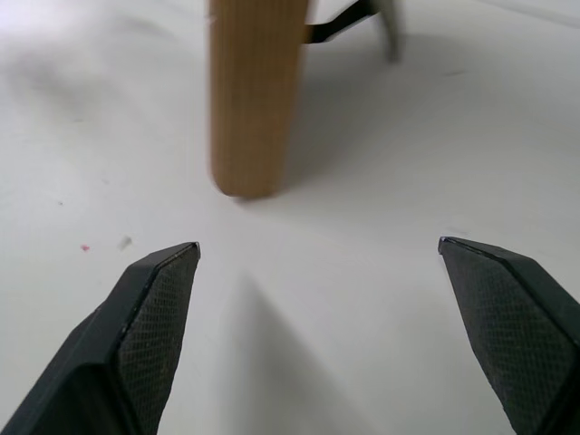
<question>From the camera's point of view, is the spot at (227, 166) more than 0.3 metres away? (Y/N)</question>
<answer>N.</answer>
